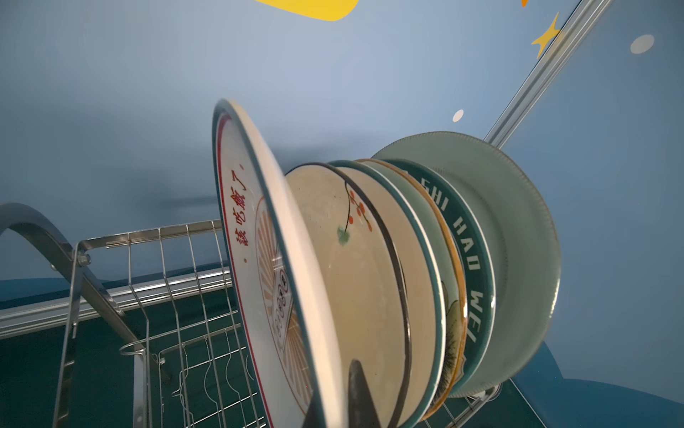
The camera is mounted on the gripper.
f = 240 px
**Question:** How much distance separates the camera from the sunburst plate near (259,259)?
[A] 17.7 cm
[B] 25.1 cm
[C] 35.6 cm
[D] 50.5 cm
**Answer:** A

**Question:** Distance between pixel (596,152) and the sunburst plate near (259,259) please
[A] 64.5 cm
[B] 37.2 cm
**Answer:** A

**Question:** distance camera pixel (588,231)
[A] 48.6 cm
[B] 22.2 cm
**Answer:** A

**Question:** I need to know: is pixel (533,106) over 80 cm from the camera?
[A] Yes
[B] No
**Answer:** B

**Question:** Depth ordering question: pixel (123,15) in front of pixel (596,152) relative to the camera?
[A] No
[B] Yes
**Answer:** B

